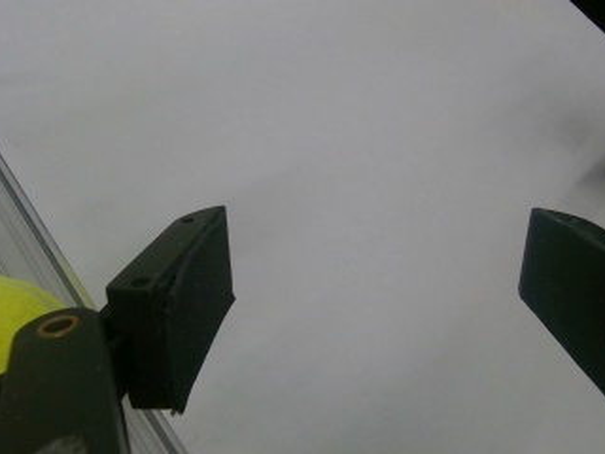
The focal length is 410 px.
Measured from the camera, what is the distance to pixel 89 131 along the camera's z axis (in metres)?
0.224

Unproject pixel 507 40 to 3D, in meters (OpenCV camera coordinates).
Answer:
(0.197, -0.179, 0.378)

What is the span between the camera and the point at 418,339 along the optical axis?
0.727 feet

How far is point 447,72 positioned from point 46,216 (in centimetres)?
29.9

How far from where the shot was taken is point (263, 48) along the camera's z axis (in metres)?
0.284

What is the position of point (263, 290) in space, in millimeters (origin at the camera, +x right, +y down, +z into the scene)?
(-19, 32, 211)

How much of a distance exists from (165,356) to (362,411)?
0.503 feet

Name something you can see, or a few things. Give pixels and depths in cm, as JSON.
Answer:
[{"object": "bare white counter", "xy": [360, 142], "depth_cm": 27.2}]

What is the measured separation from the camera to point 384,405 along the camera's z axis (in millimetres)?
201

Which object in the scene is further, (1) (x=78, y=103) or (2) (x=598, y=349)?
(1) (x=78, y=103)

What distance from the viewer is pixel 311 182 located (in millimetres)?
247

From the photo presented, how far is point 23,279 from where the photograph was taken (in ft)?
0.614

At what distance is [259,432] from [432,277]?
128 mm

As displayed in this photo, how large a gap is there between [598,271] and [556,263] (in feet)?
0.039

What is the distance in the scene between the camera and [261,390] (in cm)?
19.0

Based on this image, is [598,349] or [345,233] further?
[345,233]

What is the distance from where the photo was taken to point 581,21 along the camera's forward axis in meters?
0.438

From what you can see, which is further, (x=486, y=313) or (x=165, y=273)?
(x=486, y=313)
